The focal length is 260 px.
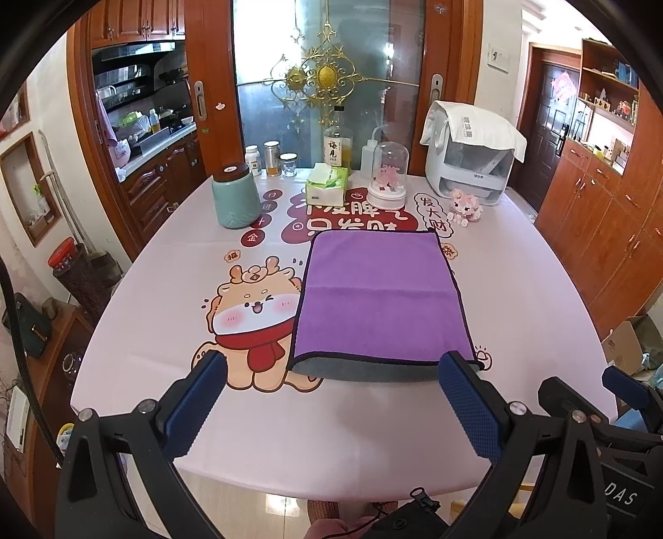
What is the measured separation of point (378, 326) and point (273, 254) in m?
0.26

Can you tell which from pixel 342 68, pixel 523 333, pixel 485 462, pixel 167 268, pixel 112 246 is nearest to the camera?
pixel 485 462

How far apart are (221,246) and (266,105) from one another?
0.54 metres

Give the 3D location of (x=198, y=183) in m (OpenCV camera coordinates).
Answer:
(-1.092, -0.808, 1.804)

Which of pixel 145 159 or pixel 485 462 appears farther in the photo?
pixel 145 159

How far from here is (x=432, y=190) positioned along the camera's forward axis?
2.411 feet

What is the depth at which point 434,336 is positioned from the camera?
0.38 metres

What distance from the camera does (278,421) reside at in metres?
0.29

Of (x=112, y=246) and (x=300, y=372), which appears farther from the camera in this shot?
(x=112, y=246)

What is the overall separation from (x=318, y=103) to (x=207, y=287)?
0.66m

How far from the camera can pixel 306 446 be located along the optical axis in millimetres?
273

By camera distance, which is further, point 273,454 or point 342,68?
point 342,68

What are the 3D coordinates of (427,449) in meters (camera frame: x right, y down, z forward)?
(0.128, 0.221, 0.263)

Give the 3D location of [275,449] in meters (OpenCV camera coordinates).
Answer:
(-0.069, 0.214, 0.268)

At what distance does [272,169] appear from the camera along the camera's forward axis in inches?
30.11

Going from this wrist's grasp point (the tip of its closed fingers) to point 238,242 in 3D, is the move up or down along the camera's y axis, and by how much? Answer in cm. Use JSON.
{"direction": "up", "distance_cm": 12.1}

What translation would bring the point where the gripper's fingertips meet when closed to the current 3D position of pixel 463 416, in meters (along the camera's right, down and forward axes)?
(0.053, 0.018, -0.051)

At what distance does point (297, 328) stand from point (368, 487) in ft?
0.84

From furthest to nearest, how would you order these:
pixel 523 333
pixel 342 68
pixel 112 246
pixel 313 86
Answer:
pixel 112 246 > pixel 313 86 > pixel 342 68 > pixel 523 333

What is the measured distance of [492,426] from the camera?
0.06m

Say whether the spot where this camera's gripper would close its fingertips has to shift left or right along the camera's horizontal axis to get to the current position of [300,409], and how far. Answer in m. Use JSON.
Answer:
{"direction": "left", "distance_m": 0.039}

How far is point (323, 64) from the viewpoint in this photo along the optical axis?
584 mm

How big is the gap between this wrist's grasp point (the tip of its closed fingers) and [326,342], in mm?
249

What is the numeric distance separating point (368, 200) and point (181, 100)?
2.08 m

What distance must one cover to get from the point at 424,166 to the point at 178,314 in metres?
0.85

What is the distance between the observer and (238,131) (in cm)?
73.7

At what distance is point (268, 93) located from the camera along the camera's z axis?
664 mm
